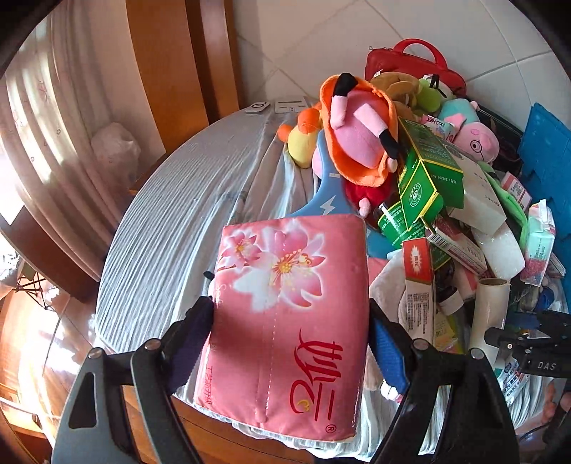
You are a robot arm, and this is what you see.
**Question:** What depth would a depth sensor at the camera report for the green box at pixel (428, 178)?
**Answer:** It's about 15.0cm away.

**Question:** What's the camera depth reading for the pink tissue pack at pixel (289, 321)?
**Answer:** The camera is 9.4cm from the pink tissue pack at pixel (289, 321).

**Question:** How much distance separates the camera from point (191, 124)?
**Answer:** Depth: 69.8cm.

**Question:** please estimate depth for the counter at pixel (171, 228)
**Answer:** Depth: 31.5cm.

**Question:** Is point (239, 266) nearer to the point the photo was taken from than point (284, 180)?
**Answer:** Yes

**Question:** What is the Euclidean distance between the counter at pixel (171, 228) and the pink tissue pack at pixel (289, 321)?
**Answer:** I get 29.1cm.

